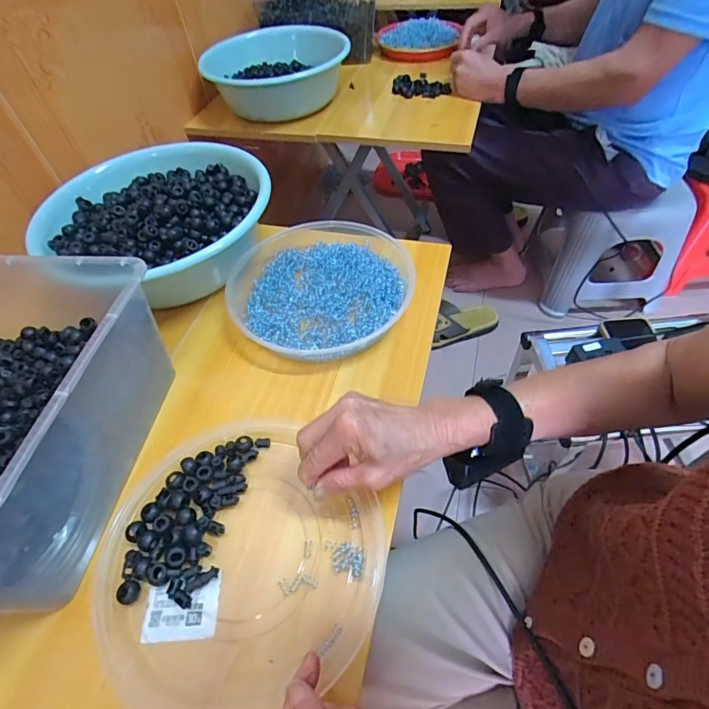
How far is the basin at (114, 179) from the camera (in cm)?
58.6
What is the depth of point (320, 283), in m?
0.518
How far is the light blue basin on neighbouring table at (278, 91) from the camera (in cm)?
89.5
